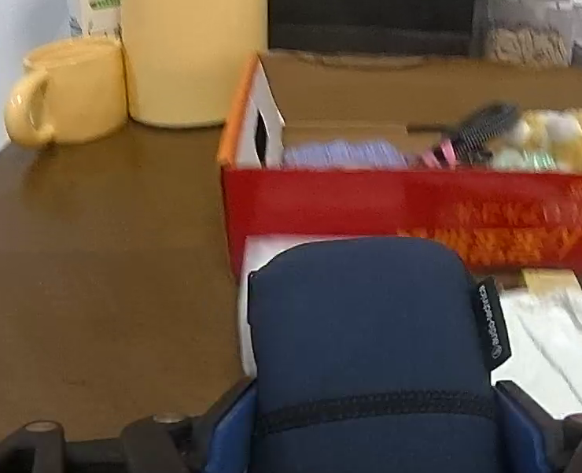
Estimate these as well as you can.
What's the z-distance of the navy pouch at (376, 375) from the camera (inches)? 4.9 in
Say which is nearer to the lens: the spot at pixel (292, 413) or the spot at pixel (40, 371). The spot at pixel (292, 413)
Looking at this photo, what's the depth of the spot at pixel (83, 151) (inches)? 19.4 in
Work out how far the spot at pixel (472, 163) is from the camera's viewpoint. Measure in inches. 14.3 in
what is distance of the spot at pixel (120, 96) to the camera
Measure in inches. 20.7 in
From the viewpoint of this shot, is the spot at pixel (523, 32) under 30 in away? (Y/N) Y
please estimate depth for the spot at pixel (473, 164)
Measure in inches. 14.3 in
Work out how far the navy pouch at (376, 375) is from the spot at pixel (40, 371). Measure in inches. 8.1 in
